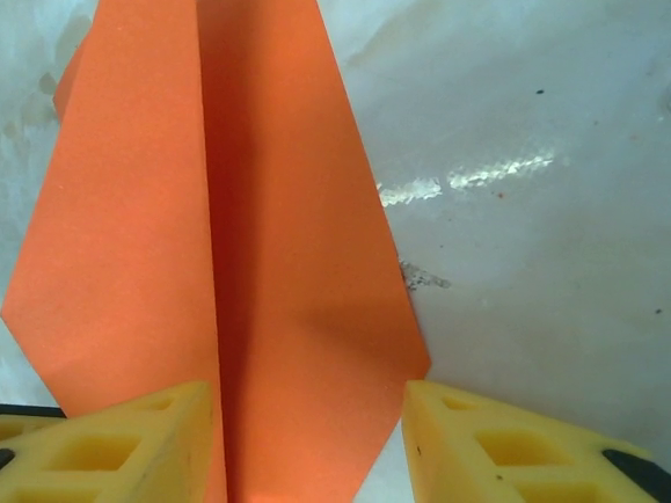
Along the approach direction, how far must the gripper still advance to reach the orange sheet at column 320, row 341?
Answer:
0.016 meters.
